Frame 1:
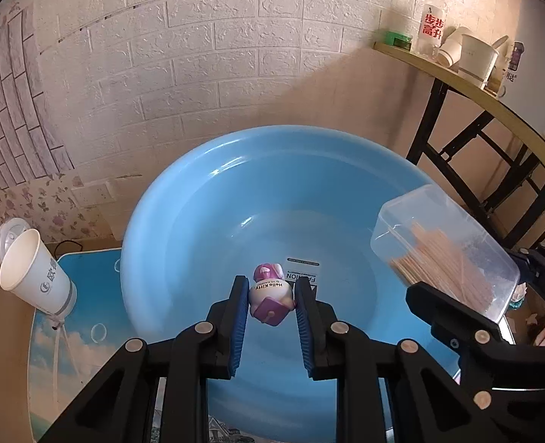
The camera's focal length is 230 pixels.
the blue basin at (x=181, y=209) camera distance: 176 millimeters
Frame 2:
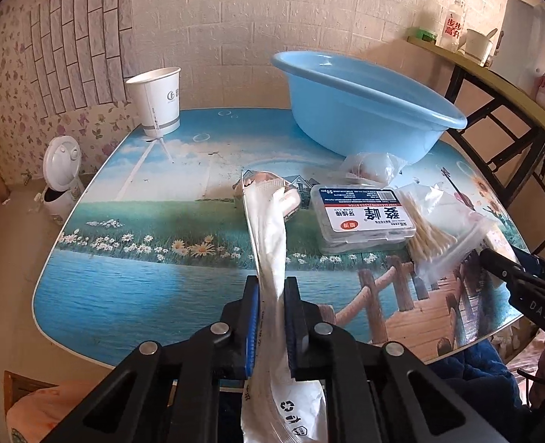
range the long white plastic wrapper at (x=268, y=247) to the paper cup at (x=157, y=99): 241 millimeters
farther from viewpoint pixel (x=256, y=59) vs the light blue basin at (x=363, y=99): pixel (x=256, y=59)
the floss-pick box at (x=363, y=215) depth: 159 millimeters
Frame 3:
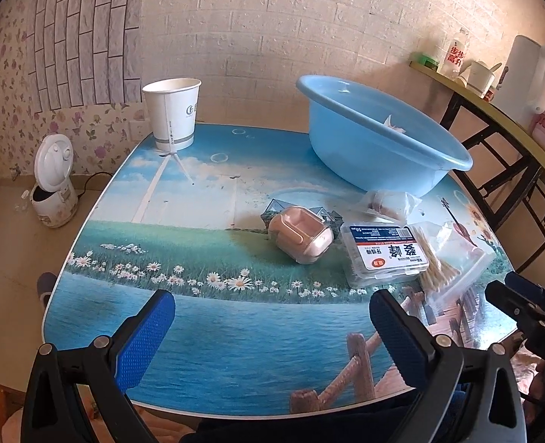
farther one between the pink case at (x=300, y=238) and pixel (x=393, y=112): pixel (x=393, y=112)
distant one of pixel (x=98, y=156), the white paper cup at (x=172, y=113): pixel (x=98, y=156)
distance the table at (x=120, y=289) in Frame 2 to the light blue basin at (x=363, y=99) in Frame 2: 240 millimeters
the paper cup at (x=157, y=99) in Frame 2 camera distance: 233 millimeters
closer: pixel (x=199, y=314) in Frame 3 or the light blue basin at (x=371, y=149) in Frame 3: pixel (x=199, y=314) in Frame 3
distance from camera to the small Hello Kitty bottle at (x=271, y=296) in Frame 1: 105 millimeters
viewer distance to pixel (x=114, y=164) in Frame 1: 567 millimeters
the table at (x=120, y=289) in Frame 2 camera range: 134 millimeters
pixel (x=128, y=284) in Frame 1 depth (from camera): 103 millimeters
